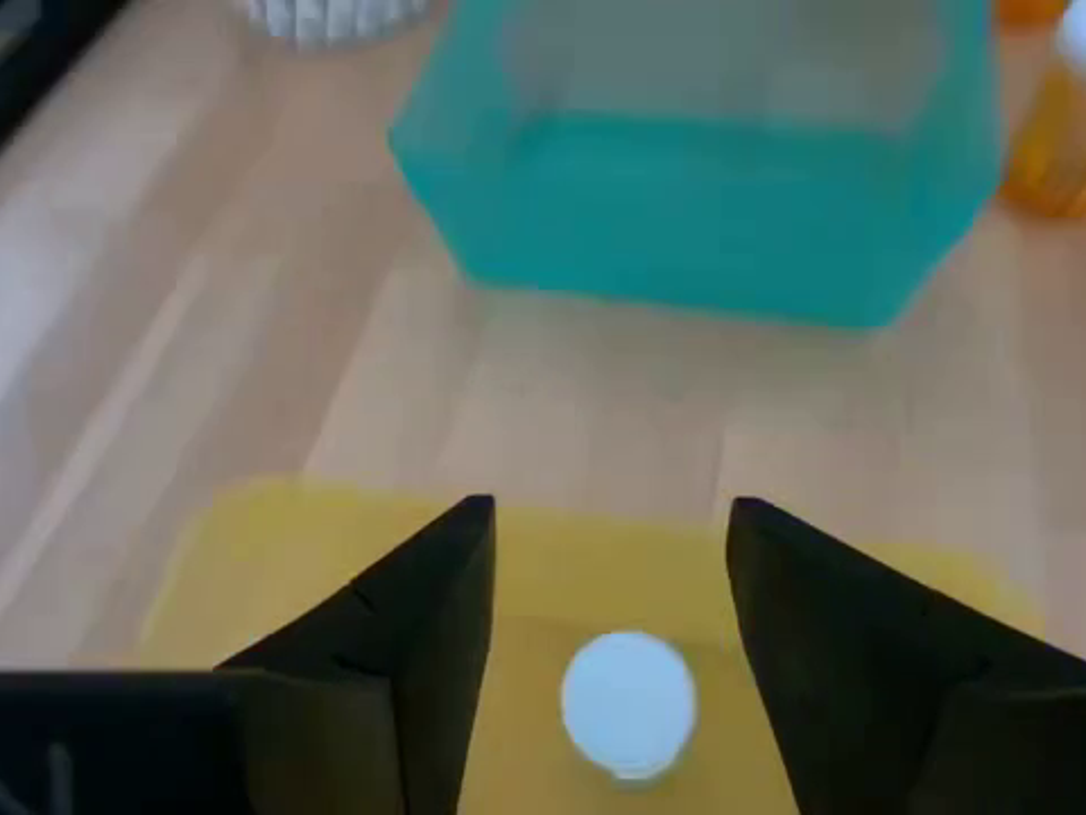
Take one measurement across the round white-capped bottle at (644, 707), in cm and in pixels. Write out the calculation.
True span ≈ 2.7 cm
Edges: (562, 707), (697, 707)
Span in pixels = 697 − 562 = 135 px
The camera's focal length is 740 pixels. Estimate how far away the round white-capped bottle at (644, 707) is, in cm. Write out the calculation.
Distance = focal length × true span / span in pixels = 740 × 2.7 / 135 = 14.8 cm
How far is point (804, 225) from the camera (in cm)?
22.0
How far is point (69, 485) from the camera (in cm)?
26.8
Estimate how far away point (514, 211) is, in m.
0.246
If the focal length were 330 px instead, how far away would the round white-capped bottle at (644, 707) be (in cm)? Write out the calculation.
Distance = focal length × true span / span in pixels = 330 × 2.7 / 135 = 6.6 cm
